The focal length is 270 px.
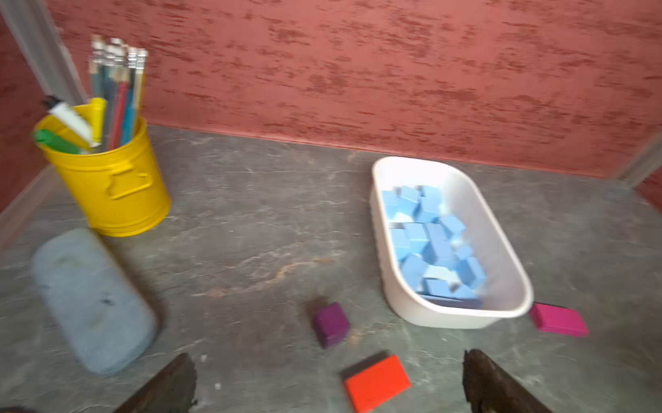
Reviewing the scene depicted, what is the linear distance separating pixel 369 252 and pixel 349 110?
26.7 cm

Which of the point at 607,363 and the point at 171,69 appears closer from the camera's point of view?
the point at 607,363

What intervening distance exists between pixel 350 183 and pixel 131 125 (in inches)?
12.34

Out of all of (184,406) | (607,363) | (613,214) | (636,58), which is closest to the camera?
(184,406)

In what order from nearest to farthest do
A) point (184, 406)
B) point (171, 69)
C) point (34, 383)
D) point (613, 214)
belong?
point (184, 406) → point (34, 383) → point (171, 69) → point (613, 214)

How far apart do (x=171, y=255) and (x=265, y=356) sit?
6.42 inches

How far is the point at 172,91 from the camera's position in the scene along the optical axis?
1.570 feet

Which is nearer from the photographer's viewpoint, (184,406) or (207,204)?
(184,406)

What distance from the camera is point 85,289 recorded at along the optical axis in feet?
0.824

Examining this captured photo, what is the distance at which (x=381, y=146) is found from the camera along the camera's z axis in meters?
0.578

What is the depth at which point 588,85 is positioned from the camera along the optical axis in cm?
51.7

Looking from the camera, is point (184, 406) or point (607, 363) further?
point (607, 363)

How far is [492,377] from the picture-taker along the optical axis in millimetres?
79

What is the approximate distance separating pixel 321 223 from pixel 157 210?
8.47 inches

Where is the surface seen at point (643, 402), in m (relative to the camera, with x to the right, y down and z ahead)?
(0.359, 0.212, 0.310)

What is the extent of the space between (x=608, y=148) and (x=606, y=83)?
7.23 inches

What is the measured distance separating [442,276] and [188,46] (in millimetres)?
505

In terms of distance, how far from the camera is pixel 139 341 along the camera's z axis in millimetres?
238

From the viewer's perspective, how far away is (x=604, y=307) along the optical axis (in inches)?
15.50

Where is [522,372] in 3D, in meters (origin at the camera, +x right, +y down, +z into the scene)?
(0.219, 0.178, 0.308)

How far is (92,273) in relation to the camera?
10.23 inches

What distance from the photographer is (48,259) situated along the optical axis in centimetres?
26.5

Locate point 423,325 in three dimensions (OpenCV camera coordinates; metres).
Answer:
(0.110, 0.135, 0.325)
